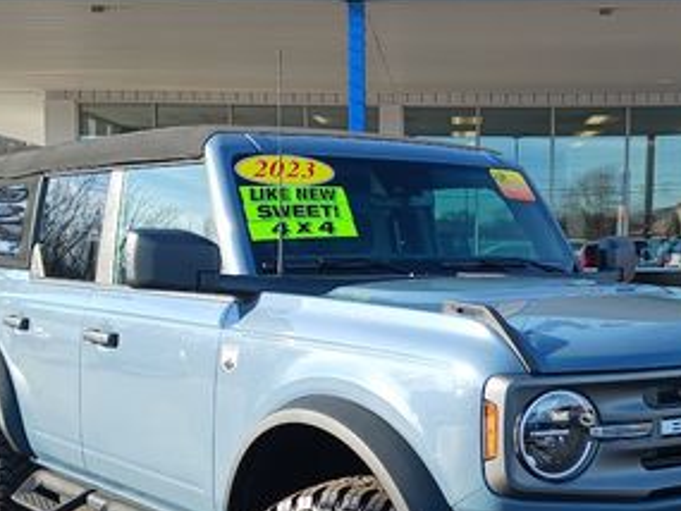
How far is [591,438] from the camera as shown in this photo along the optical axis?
9.08 ft

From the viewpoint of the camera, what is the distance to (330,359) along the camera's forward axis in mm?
3270

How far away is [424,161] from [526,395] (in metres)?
2.01

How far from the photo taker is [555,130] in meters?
19.1

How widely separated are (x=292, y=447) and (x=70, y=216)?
2017 millimetres

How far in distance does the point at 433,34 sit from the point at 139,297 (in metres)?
10.1

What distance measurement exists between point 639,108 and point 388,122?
173 inches

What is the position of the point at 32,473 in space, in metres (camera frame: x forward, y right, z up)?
(5.21, -1.42, -1.02)

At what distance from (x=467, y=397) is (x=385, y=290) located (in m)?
0.91

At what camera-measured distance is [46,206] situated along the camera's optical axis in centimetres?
534

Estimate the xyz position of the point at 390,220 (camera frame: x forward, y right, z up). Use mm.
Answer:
(4331, 200, 133)

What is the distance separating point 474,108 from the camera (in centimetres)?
1937

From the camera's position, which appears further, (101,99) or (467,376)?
(101,99)

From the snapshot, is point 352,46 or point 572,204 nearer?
point 352,46

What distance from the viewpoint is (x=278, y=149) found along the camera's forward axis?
4.26 meters

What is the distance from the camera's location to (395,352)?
10.0 feet

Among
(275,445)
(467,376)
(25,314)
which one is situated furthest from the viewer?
(25,314)

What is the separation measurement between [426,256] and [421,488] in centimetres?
159

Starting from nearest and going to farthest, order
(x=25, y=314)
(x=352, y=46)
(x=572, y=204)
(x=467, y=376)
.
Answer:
(x=467, y=376) → (x=25, y=314) → (x=352, y=46) → (x=572, y=204)

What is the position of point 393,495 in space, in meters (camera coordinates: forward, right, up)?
(2.91, 0.14, -0.64)

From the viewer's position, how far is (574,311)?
3.27m

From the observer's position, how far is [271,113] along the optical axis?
67.8ft

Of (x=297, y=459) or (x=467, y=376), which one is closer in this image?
(x=467, y=376)
